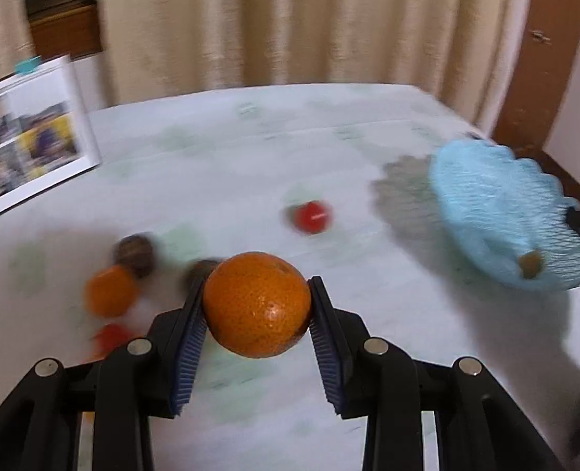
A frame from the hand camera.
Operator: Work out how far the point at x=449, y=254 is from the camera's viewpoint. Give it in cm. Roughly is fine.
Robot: 29
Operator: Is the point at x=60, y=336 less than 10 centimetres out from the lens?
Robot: No
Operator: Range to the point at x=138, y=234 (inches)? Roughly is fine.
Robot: 11
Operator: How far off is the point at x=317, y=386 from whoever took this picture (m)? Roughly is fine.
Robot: 0.20
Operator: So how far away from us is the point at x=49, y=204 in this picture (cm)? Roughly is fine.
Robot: 28
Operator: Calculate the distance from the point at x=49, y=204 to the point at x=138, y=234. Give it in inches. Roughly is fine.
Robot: 5
